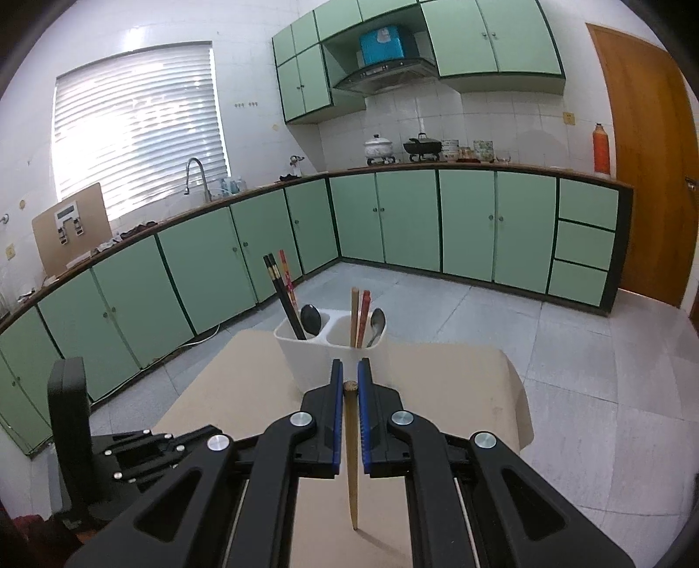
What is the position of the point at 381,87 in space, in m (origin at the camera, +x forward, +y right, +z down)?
(1.701, 0.263, -1.728)

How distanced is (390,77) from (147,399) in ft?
8.340

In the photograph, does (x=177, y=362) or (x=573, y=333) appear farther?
(x=177, y=362)

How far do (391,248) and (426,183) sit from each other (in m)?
0.569

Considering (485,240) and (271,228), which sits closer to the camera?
(485,240)

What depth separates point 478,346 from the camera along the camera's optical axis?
1.415 ft

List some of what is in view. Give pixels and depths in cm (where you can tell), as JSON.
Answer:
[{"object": "chopstick", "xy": [351, 458]}, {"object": "holder", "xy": [302, 349], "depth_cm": 34.0}]

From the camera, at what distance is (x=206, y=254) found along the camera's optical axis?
139.0 centimetres

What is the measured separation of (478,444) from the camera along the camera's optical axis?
0.066 m

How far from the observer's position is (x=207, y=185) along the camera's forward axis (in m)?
1.734

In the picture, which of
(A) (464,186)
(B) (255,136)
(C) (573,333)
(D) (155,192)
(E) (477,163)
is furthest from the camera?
(B) (255,136)

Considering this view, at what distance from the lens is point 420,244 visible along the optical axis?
1733 mm

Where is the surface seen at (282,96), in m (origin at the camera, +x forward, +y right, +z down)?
(1.927, -0.629, -1.875)

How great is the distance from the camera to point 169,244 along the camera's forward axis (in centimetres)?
121.8

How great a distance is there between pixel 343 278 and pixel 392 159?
1.007 meters

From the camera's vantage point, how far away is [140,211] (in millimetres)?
1395

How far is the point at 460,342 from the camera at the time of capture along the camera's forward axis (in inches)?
46.35

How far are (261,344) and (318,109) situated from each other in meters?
2.065
